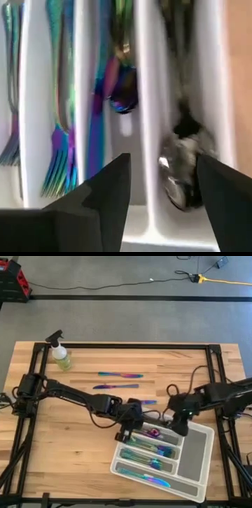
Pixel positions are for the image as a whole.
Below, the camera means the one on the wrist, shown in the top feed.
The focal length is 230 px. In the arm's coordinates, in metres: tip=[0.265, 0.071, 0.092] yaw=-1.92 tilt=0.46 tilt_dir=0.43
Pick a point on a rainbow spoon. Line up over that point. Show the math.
Rainbow spoon: at (121, 88)
Spot straight below the gripper: (188, 145)
Error right in the image ≈ -0.060 m
Error up in the image ≈ 0.047 m
Image right, in the arm's axes = (cos(yaw), sin(yaw)) = (cos(-1.92), sin(-1.92)) = (-0.342, -0.940)
Image up, in the arm's axes = (-sin(yaw), cos(yaw)) = (0.940, -0.342)
Move = error right * image right + error up * image up = -0.060 * (-0.342, -0.940) + 0.047 * (0.940, -0.342) = (0.065, 0.040) m
Goal = tip + move = (0.265, 0.071) + (0.065, 0.040) = (0.330, 0.111) m
Distance to move = sqrt(0.065^2 + 0.040^2) = 0.076 m
Lined up before moving (within 0.02 m)? 0.076 >= 0.02, so no
